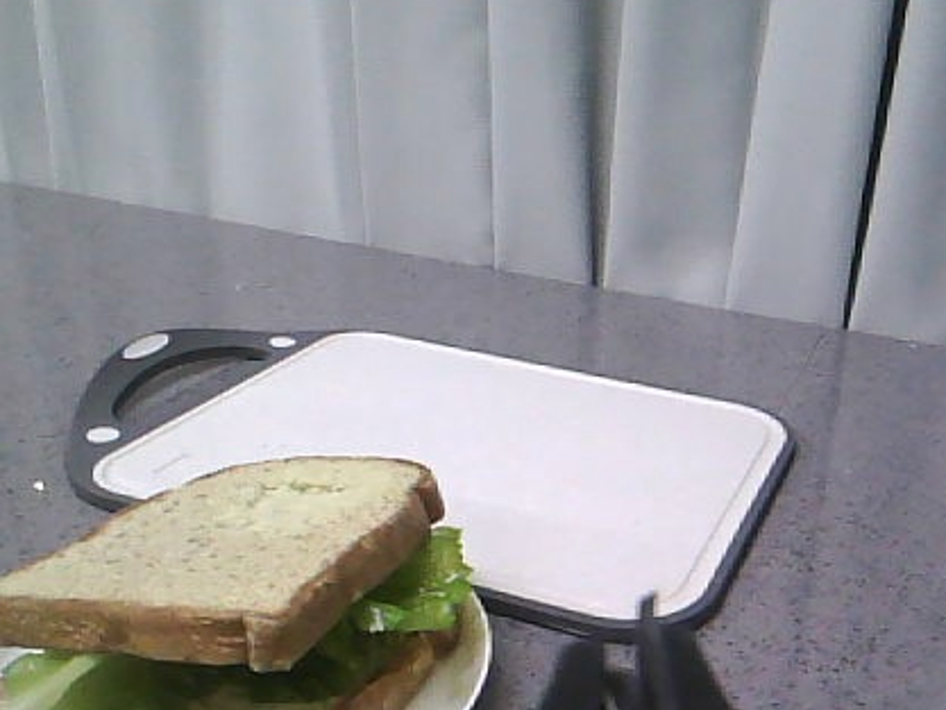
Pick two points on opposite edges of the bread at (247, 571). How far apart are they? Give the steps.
True size ≈ 14.4 cm
Edges: (23, 646), (441, 507)
Size in pixels = √((441 - 23)² + (646 - 507)²) = 441 px
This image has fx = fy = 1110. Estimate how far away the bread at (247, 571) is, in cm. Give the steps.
Distance from the camera = focal length · true size / size in pixels = 1110 · 14.4 / 441 = 36.2 cm
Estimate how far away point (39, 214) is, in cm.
94.8
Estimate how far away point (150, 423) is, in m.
0.59
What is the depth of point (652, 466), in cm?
58.1
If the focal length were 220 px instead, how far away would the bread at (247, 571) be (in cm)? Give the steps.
Distance from the camera = focal length · true size / size in pixels = 220 · 14.4 / 441 = 7.2 cm
